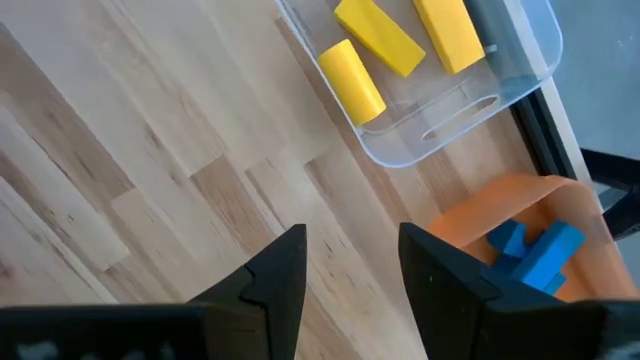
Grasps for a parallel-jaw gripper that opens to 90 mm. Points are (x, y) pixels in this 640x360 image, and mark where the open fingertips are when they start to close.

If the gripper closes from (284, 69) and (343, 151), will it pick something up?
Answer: No

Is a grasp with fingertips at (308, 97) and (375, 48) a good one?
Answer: Yes

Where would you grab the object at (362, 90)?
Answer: [[322, 102], [375, 68]]

